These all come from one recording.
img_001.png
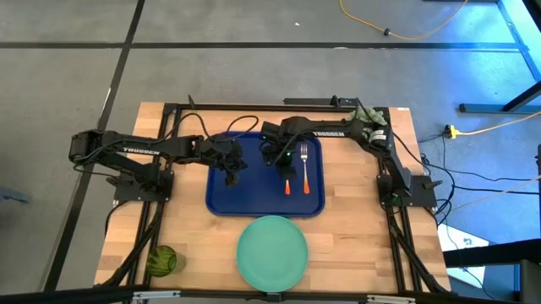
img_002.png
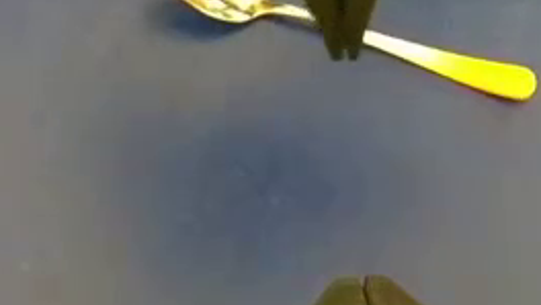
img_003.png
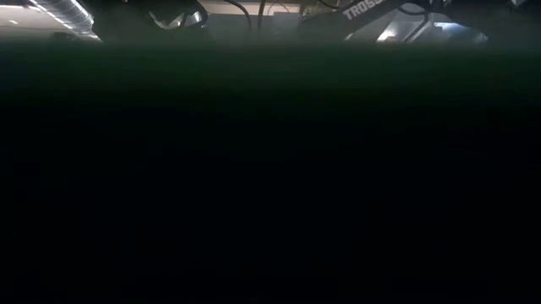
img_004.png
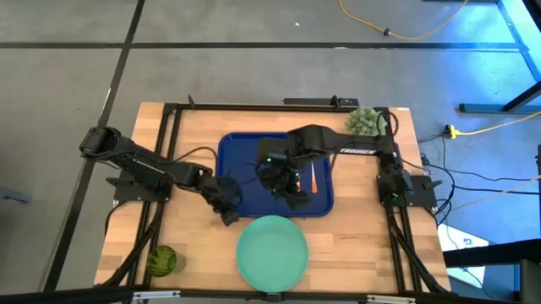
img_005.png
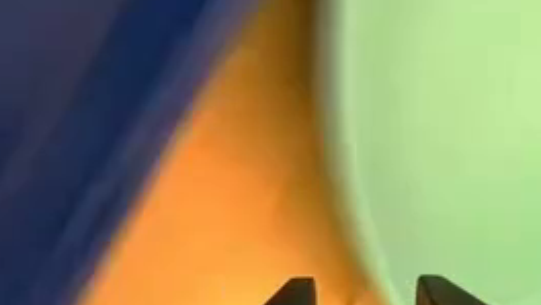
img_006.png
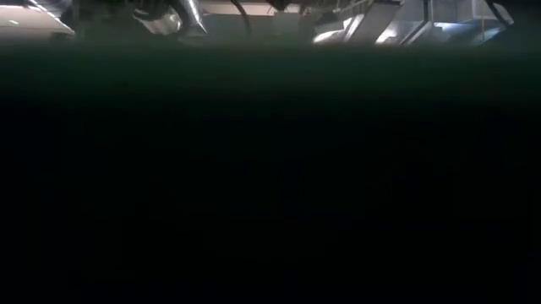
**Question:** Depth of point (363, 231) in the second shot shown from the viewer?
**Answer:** 24 centimeters

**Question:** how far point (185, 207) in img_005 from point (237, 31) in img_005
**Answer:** 5 centimeters

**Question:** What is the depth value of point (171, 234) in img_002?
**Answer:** 23 centimeters

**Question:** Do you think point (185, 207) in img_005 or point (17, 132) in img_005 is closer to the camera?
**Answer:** Point (17, 132) in img_005

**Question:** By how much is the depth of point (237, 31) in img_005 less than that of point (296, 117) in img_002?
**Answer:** 9 centimeters

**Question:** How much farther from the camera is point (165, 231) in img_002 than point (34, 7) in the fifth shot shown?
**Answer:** 7 centimeters

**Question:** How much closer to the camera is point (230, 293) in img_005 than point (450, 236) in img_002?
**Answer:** 4 centimeters

